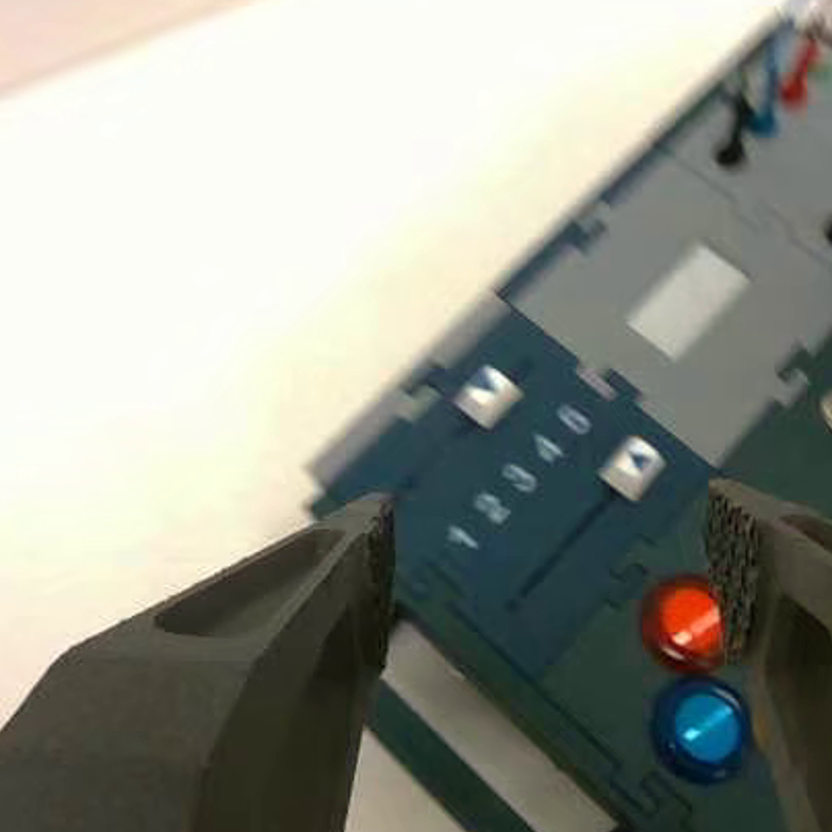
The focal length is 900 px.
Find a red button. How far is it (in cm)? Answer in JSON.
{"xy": [684, 622], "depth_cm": 29.2}
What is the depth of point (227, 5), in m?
0.527
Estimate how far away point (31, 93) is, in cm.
50.6
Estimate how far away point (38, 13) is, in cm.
48.6
